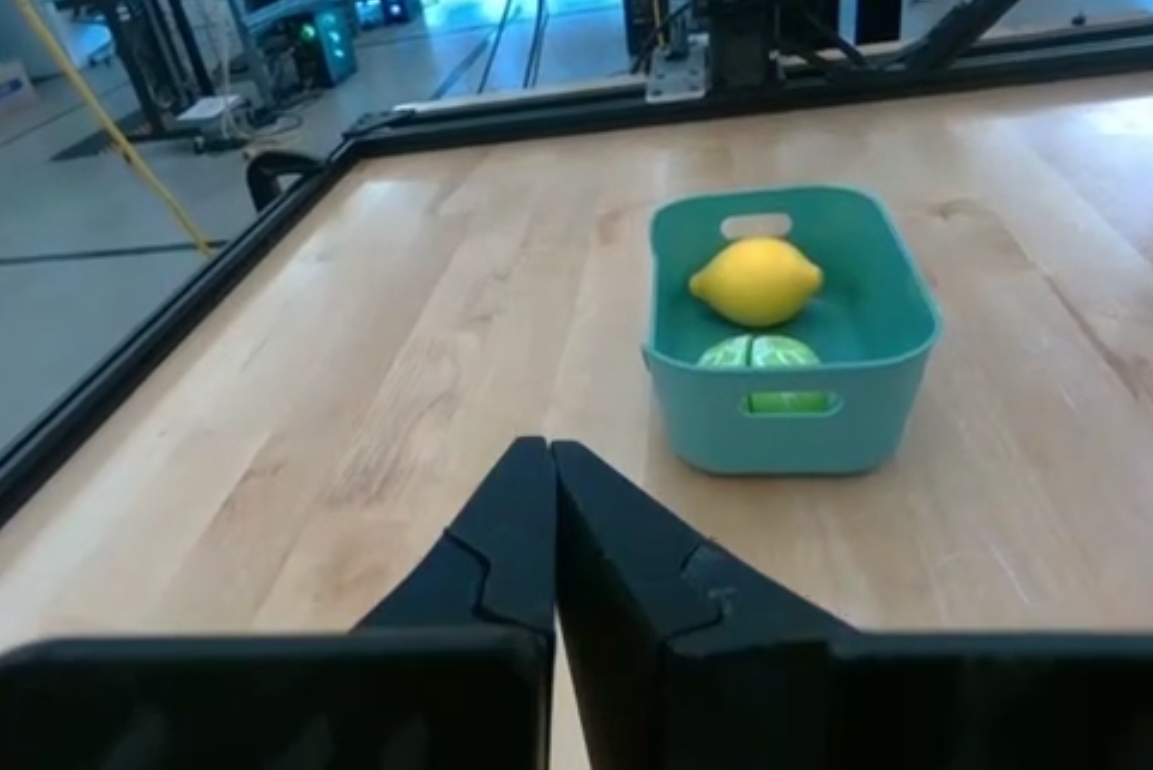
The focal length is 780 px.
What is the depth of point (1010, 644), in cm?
3.6
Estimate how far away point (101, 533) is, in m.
0.351
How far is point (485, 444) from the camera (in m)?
0.354
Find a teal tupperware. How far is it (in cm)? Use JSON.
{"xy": [866, 322], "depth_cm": 34.7}
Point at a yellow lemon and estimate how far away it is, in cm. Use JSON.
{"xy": [758, 279], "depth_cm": 36.0}
